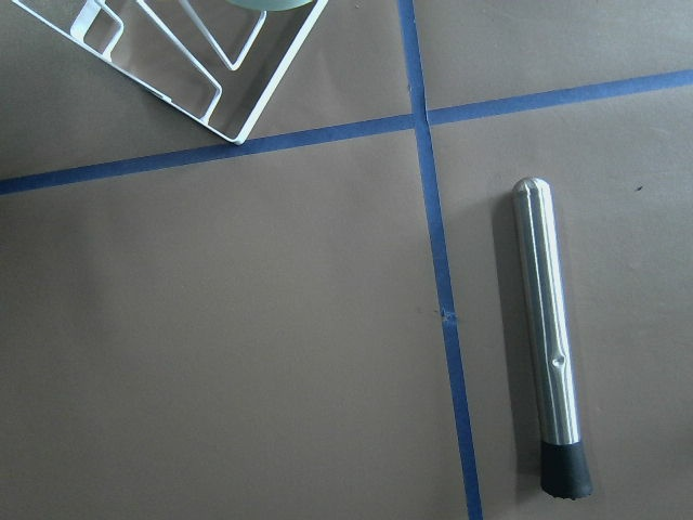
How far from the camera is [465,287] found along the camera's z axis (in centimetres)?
34.1

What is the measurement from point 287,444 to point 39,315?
0.644 feet

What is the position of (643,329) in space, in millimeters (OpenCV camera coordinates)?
(200, 45, 339)

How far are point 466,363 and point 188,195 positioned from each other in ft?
0.726

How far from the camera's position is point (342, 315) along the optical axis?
346mm

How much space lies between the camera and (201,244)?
0.346 metres

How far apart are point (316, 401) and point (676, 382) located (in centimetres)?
24.5

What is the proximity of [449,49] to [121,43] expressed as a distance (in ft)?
0.716

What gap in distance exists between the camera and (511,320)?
0.342m

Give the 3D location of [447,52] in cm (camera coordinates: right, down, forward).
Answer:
(6.6, -13.8, 33.1)

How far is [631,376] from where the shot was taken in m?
0.341

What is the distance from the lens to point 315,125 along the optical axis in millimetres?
337

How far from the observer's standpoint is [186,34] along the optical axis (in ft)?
1.096

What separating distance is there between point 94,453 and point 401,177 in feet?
0.955

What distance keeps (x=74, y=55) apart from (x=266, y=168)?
151 mm

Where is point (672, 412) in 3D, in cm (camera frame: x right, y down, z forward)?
(22.2, 10.2, 34.2)

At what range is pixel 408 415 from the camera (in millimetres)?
349

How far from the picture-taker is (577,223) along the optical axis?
336 mm
